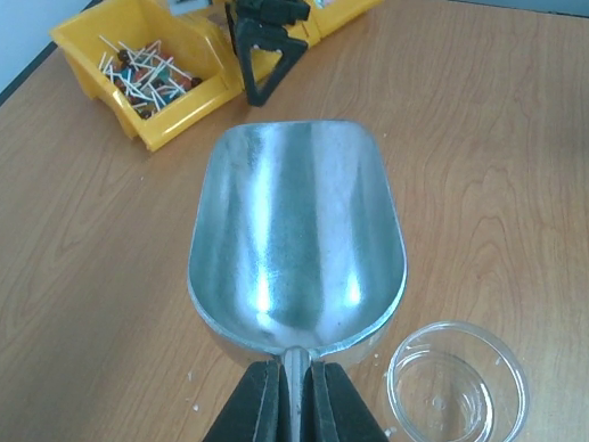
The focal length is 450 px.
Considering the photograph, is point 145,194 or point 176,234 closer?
point 176,234

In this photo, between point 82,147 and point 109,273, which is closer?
point 109,273

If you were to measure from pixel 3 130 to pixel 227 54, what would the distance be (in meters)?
0.276

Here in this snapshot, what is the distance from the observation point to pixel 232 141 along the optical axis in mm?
164

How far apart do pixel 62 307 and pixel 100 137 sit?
203mm

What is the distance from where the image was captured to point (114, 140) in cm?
48.8

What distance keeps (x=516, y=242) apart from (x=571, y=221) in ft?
0.189

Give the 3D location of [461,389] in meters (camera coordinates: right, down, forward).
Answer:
(0.123, 0.124, 0.324)

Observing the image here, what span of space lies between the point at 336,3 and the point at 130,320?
429 millimetres

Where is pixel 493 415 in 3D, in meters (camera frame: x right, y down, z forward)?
(0.142, 0.139, 0.313)

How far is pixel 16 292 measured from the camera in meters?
0.390

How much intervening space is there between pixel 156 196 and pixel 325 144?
1.036 ft

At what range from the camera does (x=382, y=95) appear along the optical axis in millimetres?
505

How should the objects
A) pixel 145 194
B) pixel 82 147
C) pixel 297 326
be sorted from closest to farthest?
pixel 297 326, pixel 145 194, pixel 82 147

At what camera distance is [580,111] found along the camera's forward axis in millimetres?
476

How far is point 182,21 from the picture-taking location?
1.566ft

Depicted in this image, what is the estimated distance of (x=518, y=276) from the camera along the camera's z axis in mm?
373

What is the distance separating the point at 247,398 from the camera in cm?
7.3

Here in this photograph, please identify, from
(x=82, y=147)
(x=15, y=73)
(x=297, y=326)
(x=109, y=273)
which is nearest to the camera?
(x=297, y=326)

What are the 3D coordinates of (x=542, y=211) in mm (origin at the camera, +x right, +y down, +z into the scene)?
(228, -9, 408)

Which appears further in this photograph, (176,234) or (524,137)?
(524,137)

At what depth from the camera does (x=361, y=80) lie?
20.49 inches

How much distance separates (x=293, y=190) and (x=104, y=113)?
433 mm
